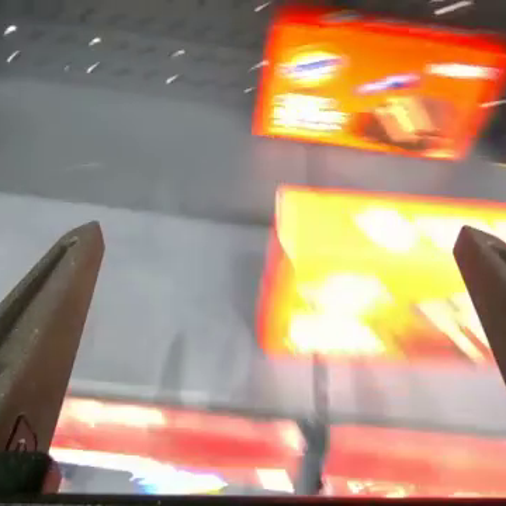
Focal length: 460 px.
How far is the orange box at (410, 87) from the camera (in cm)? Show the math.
True size: about 19.8 cm
Edges: (264, 67), (498, 99)
Size in the image = sqrt((498 - 264)^2 + (99 - 67)^2) = 236 px
Depth = focal length * true size / size in the image = 460 * 19.8 / 236 = 38.6 cm
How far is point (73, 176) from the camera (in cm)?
36.7
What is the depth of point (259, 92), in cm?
44.0
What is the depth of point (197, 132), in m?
0.413
